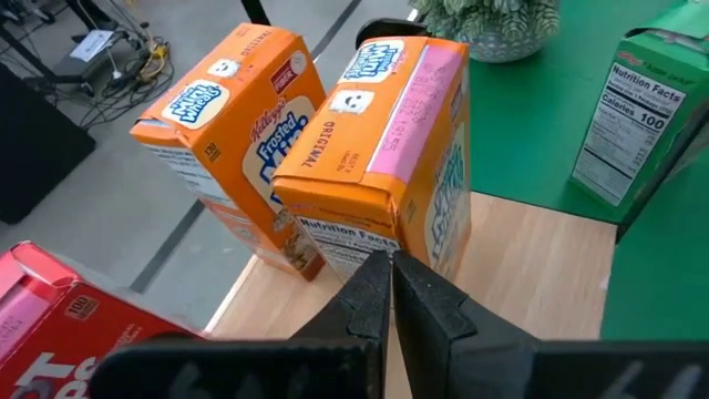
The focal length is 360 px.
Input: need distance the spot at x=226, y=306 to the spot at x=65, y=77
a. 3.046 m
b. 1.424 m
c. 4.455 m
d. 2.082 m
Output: a. 3.046 m
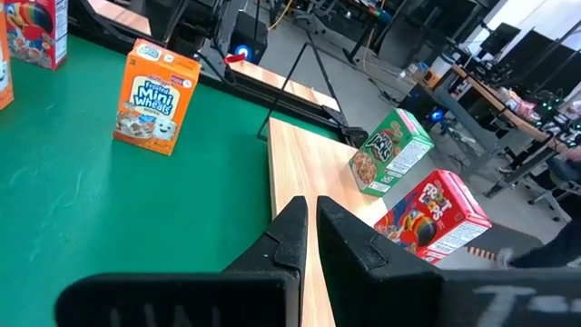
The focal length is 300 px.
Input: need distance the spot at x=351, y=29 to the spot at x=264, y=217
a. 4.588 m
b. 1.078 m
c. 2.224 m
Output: a. 4.588 m
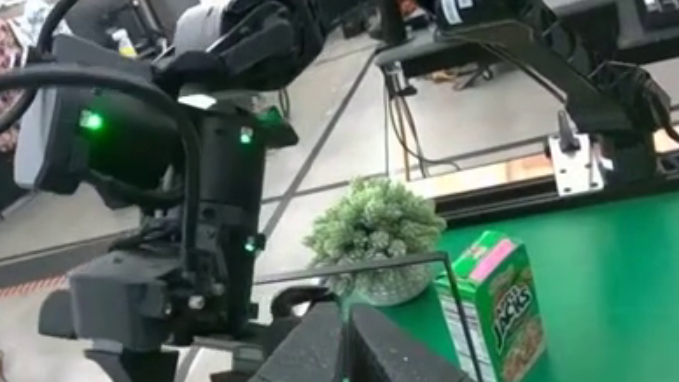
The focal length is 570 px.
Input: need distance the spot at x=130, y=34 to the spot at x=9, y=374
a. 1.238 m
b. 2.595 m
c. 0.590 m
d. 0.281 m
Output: b. 2.595 m
